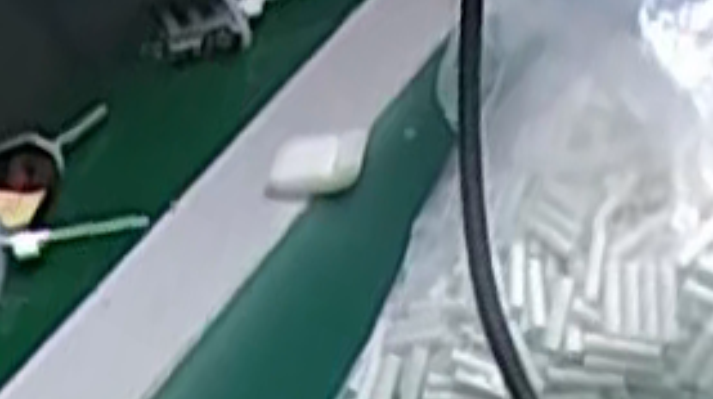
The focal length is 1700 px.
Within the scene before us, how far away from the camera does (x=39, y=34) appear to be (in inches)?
59.35

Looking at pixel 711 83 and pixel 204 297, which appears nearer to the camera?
pixel 711 83

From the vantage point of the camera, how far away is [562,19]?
22.33 inches

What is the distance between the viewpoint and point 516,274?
1.667 ft

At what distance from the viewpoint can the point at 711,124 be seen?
50.1 cm

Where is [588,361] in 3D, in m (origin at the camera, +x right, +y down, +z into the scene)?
(0.067, 0.047, 0.496)

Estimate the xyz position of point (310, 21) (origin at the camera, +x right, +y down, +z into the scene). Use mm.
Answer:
(-21, -81, 779)

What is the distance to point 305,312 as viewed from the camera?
1.816 ft

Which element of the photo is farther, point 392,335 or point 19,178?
point 19,178

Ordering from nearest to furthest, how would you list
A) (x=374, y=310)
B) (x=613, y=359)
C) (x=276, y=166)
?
(x=613, y=359) < (x=374, y=310) < (x=276, y=166)

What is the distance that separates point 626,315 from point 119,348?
0.600ft

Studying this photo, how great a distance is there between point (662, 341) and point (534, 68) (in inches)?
5.42

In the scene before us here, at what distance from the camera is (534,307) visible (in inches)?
19.81

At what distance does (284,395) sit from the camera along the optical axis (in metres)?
0.52

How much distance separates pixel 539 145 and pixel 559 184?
0.02 m

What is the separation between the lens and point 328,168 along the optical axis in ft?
2.07

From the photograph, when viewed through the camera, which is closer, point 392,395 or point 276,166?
point 392,395

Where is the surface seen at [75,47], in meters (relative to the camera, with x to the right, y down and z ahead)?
(-0.247, -0.134, 1.495)

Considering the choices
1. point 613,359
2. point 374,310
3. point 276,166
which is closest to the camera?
point 613,359

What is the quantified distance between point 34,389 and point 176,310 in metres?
0.07

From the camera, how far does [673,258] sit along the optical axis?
0.49 m

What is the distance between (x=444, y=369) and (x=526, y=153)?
77 millimetres

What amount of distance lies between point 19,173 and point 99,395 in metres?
0.14
